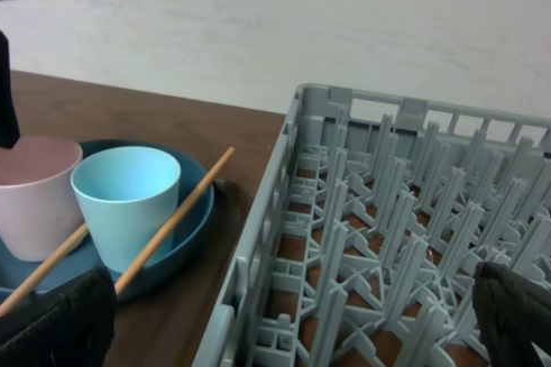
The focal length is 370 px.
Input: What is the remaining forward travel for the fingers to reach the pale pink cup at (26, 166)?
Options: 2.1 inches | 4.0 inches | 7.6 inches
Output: 7.6 inches
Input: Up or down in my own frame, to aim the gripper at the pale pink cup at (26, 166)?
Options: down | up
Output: down
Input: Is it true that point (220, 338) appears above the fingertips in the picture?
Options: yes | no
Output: no
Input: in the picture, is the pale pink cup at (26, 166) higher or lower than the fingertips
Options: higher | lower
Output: higher
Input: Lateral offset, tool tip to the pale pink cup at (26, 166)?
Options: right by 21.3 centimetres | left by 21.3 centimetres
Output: left by 21.3 centimetres
